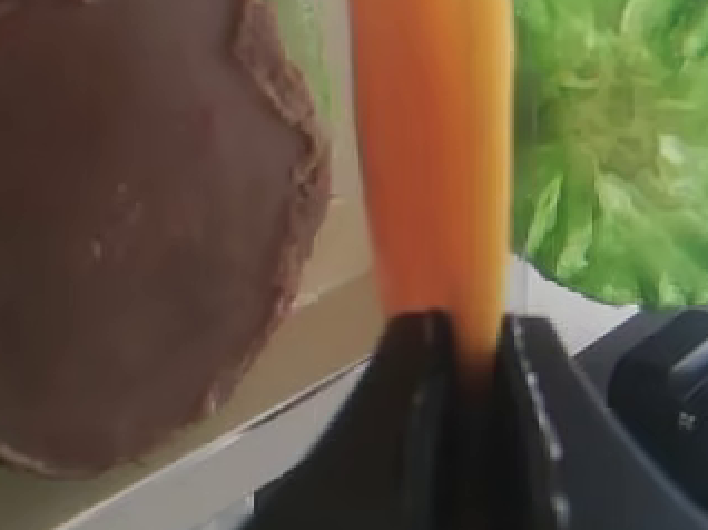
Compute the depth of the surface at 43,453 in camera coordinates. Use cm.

~19.8 centimeters

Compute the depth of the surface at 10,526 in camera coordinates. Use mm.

~225 millimeters

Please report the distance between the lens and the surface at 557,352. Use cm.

~10.7 centimeters

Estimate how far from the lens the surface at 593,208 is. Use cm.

~34.4 centimeters

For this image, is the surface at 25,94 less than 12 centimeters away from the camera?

no

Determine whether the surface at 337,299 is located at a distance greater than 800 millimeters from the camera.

no

